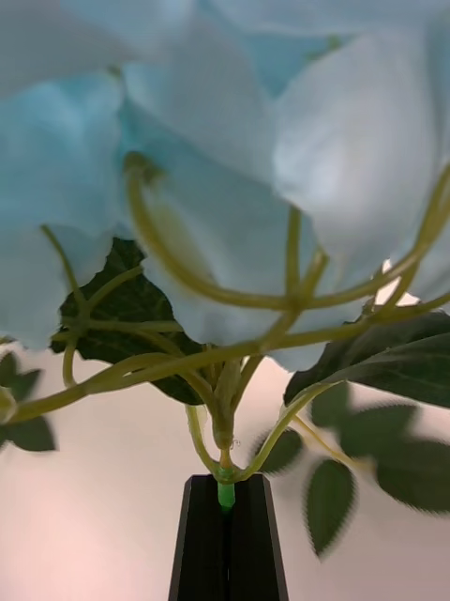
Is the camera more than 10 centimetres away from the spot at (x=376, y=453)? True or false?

True

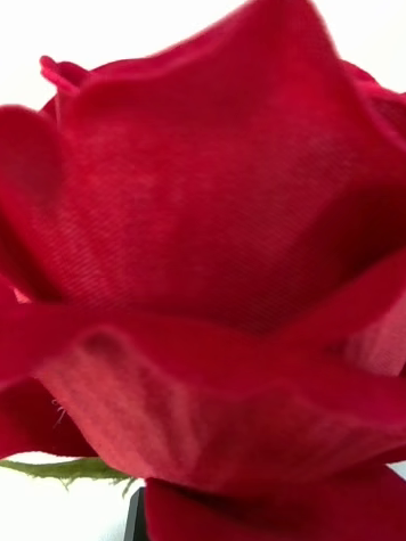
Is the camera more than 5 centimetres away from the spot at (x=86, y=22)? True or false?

True

